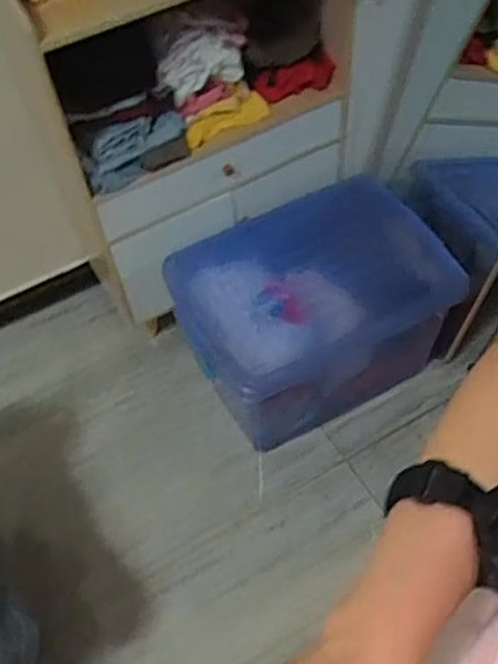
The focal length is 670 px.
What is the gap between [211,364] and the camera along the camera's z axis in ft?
4.221

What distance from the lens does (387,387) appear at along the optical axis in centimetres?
153.6

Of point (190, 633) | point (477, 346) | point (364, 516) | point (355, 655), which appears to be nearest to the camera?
point (355, 655)

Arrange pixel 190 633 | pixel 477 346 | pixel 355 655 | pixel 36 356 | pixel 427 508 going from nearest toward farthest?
1. pixel 355 655
2. pixel 427 508
3. pixel 190 633
4. pixel 477 346
5. pixel 36 356

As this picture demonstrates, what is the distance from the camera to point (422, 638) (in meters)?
0.326

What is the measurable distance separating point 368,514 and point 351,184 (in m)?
0.697

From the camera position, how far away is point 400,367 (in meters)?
1.509

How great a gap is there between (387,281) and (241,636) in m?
0.753

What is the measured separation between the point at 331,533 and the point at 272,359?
15.34 inches

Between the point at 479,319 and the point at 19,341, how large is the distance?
3.745 feet

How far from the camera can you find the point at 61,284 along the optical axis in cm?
170.6

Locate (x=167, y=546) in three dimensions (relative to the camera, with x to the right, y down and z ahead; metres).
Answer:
(-0.173, 0.453, 1.398)

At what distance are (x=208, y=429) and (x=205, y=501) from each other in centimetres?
17.5

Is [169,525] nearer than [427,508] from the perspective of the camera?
No

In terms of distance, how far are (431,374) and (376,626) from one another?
1.270 m

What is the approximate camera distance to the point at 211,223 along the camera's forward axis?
1.460m

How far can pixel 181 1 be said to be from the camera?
1.185 m

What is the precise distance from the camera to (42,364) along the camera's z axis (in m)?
1.767

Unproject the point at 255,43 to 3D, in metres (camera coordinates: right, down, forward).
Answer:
(0.012, -0.554, 1.289)

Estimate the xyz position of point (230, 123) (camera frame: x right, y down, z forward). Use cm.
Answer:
(-3.7, -40.7, 131.4)

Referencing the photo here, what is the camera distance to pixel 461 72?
4.904ft

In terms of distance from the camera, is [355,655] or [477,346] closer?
[355,655]

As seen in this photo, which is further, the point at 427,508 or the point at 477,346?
the point at 477,346
